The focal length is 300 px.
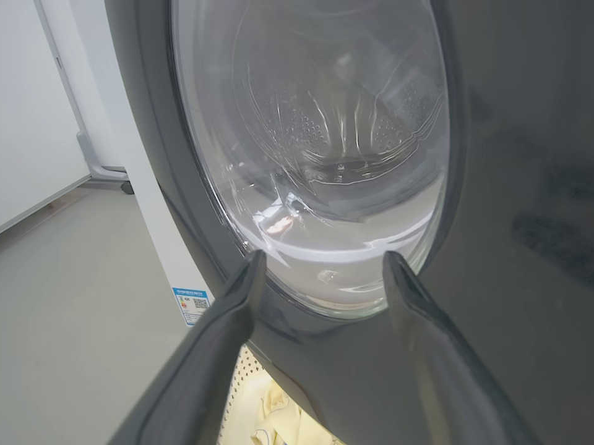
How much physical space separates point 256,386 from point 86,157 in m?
1.122

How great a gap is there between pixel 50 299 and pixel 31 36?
80.8 centimetres

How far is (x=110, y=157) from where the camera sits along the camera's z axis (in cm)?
123.5

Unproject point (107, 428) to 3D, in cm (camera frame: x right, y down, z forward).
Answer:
(-29.8, 32.6, 50.1)

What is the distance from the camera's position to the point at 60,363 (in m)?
0.608

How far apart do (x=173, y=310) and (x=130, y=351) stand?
111mm

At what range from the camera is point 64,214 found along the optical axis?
3.617ft

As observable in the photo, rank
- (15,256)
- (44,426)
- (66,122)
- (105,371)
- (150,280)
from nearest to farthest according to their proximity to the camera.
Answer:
(44,426) < (105,371) < (150,280) < (15,256) < (66,122)

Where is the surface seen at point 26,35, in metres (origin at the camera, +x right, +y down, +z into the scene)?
(-0.816, -0.566, 0.929)

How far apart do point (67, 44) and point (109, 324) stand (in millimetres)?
928

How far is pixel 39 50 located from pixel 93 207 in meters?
0.520

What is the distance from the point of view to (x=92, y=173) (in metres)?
1.240

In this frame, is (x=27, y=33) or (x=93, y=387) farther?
(x=27, y=33)

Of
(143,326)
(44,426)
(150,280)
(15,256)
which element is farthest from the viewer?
(15,256)

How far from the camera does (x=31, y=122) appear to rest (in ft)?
3.222

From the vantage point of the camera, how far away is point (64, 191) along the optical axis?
3.714ft

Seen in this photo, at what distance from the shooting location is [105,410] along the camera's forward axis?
526mm

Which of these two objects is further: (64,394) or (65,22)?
(65,22)

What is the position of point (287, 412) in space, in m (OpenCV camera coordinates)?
(-0.012, 0.251, 0.407)

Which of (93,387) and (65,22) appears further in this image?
(65,22)

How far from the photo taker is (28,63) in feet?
3.107

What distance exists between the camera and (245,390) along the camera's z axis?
1.694ft

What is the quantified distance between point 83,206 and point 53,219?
3.86 inches
